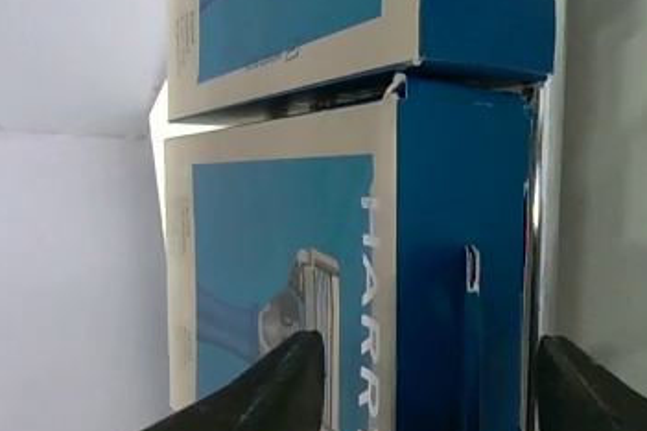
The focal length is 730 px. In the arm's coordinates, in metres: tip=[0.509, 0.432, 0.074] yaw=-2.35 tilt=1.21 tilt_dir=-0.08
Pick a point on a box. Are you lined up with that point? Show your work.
Box: pixel (358, 223)
Spot straight below the gripper: (417, 341)
Error right in the image ≈ -0.014 m
Error up in the image ≈ 0.024 m
Image right, in the arm's axes = (cos(yaw), sin(yaw)) = (cos(-2.35), sin(-2.35)) = (-0.703, -0.711)
Image up, in the arm's axes = (-sin(yaw), cos(yaw)) = (0.711, -0.703)
Move = error right × image right + error up × image up = -0.014 × (-0.703, -0.711) + 0.024 × (0.711, -0.703) = (0.027, -0.007) m
Goal = tip + move = (0.509, 0.432) + (0.027, -0.007) = (0.536, 0.425) m
Distance to move = √(0.027² + (-0.007)²) = 0.028 m
Lined up (within 0.02 m)? 0.028 ≥ 0.02, so no
